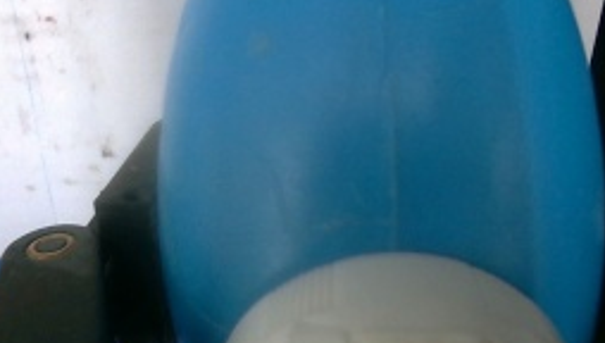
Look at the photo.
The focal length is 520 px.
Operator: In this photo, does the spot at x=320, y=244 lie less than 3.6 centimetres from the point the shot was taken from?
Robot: no
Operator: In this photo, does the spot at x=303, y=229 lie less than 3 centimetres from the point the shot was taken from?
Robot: no
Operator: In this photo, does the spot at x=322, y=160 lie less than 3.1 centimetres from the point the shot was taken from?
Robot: no
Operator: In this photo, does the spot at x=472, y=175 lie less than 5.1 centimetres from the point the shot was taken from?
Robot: no
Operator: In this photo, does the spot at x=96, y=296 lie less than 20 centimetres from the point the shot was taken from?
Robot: yes
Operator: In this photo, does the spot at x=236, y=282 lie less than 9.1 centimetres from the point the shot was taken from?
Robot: yes
